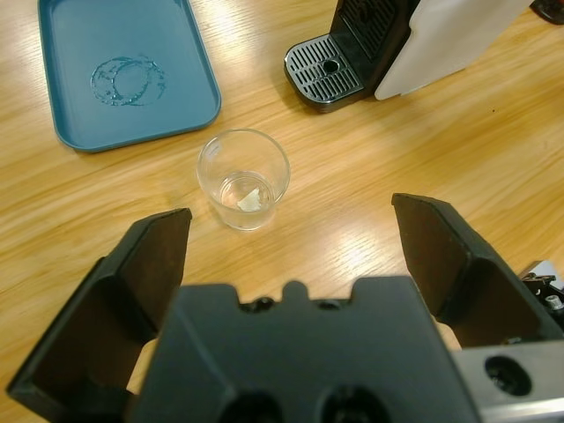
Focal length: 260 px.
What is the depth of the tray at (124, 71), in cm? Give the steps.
Real span ≈ 17.2 cm
Opposite edges: (47, 79), (205, 52)
Span in pixels = √((205 − 47)² + (79 − 52)²) = 160 px
Distance = focal length × real span / span in pixels = 260 × 17.2 / 160 = 27.9 cm
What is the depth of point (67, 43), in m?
0.29
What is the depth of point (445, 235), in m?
0.08
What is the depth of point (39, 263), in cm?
24.1
